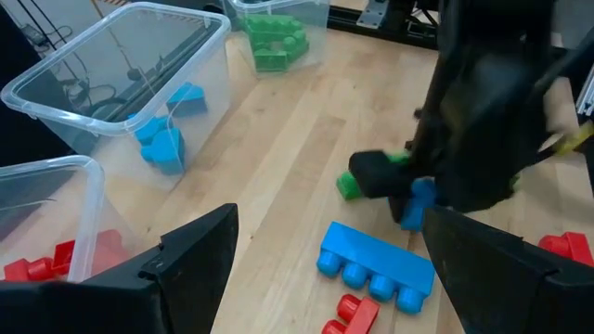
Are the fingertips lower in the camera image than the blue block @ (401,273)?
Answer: No.
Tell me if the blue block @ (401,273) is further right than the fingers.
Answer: Yes.
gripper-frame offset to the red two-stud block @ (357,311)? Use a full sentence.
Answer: Expressed in the hand's own frame, the displacement to the red two-stud block @ (357,311) is 5.0 centimeters to the right, 18.9 centimeters down and 14.7 centimeters forward.
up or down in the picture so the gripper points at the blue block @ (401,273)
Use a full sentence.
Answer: From the wrist cam's viewpoint, getting the tool on the blue block @ (401,273) means going down.
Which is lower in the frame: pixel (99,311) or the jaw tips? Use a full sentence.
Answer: In the frame, pixel (99,311) appears lower than the jaw tips.
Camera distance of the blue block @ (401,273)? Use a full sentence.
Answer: The blue block @ (401,273) has a depth from the camera of 33.5 centimeters.
